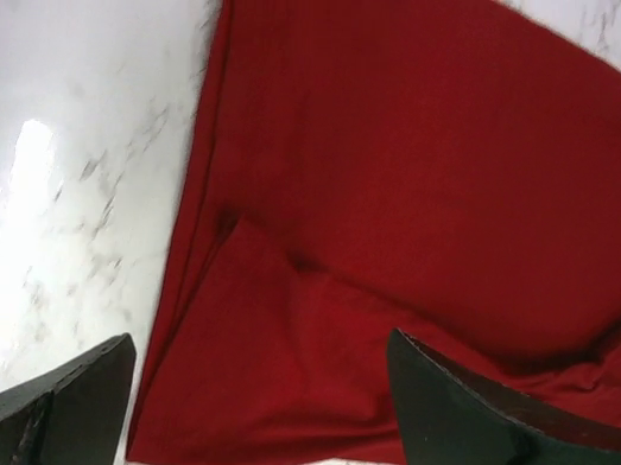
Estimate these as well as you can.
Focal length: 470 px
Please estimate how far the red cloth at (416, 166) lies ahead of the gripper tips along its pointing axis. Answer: Approx. 17.5 centimeters
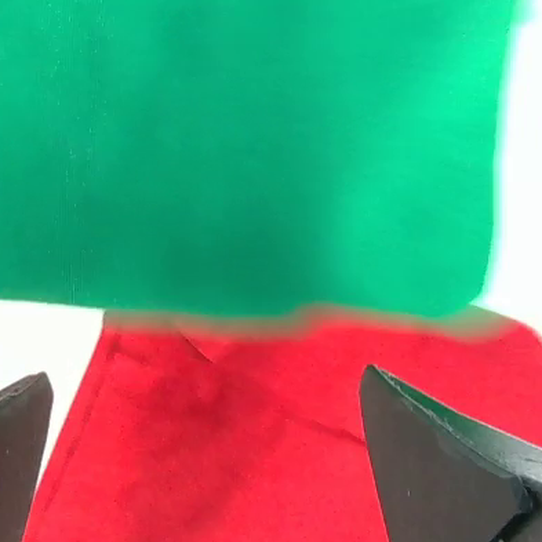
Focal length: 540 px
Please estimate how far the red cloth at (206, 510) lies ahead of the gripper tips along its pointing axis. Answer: Approx. 5.1 centimeters
